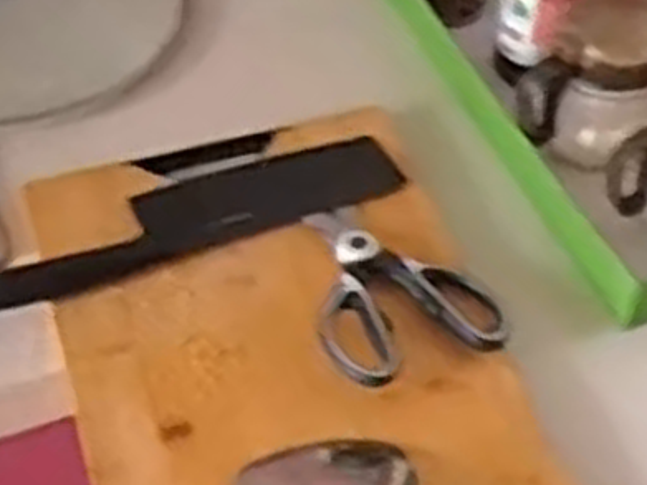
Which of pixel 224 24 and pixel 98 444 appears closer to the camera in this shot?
pixel 98 444

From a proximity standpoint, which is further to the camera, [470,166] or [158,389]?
[470,166]

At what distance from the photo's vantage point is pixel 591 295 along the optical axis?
0.800 meters

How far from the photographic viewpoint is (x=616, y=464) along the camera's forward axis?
722mm

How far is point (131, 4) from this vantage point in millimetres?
1001

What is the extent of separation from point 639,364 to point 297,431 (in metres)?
0.213

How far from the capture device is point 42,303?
30.66 inches

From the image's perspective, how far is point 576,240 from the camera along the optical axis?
2.626 feet

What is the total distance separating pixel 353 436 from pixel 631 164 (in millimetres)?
251

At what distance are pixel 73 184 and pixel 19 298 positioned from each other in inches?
4.26

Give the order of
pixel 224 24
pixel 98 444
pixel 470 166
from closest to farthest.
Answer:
1. pixel 98 444
2. pixel 470 166
3. pixel 224 24

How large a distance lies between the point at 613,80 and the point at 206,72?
1.002 feet

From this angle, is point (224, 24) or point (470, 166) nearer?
point (470, 166)

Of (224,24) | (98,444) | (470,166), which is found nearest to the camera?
(98,444)

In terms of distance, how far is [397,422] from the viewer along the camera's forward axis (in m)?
0.731

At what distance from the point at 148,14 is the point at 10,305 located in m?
0.321

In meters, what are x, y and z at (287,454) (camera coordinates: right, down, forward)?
(-0.021, 0.122, 0.717)

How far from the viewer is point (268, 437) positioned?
0.719 m

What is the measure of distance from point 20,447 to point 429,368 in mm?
529

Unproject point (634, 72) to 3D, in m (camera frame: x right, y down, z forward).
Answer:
(0.198, -0.107, 0.829)

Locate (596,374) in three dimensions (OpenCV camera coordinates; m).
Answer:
(0.163, 0.080, 0.758)

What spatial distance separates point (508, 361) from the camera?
2.488ft

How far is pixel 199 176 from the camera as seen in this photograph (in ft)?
2.810
